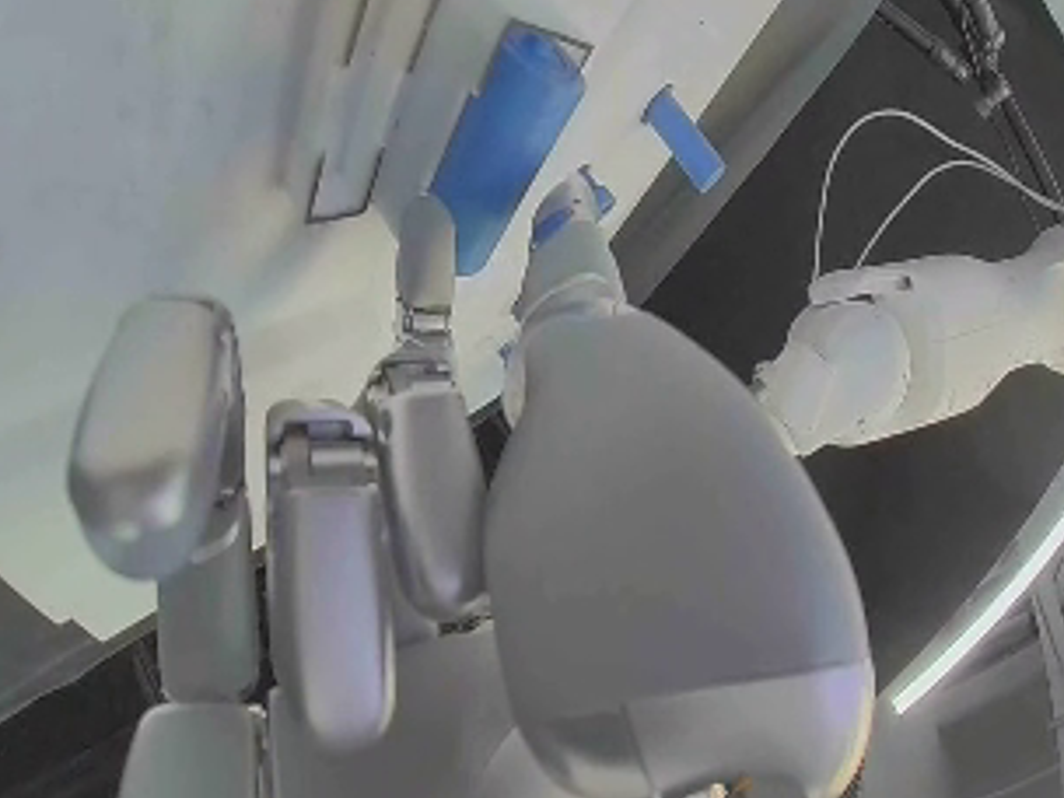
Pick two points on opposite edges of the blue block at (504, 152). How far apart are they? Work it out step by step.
Physical span: about 2.5 cm
Edge pixels: (455, 126), (538, 170)
Span in pixels = sqrt((538 - 455)^2 + (170 - 126)^2) = 94 px
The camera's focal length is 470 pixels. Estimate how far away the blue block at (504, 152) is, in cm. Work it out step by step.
Distance from the camera = focal length * physical span / span in pixels = 470 * 2.5 / 94 = 12.5 cm
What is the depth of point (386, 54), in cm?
9.2
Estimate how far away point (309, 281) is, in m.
0.15
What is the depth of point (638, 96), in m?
0.21
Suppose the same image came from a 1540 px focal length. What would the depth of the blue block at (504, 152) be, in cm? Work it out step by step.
Distance from the camera = focal length * physical span / span in pixels = 1540 * 2.5 / 94 = 41.0 cm
